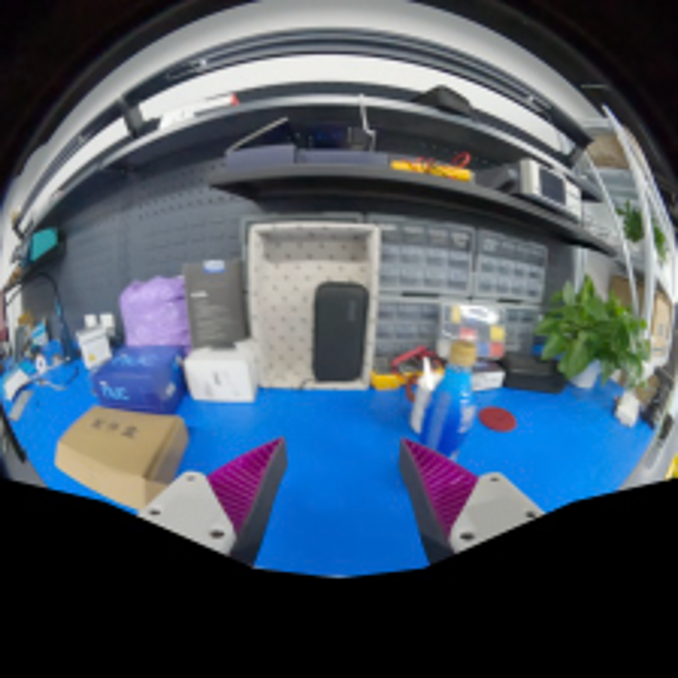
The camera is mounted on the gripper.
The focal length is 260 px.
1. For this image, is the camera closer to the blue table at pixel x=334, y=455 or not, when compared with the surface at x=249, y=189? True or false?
True.
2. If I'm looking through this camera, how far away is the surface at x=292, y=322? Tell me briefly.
Around 23.9 inches.
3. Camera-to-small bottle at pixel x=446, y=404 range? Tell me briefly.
Close to 10.1 inches.
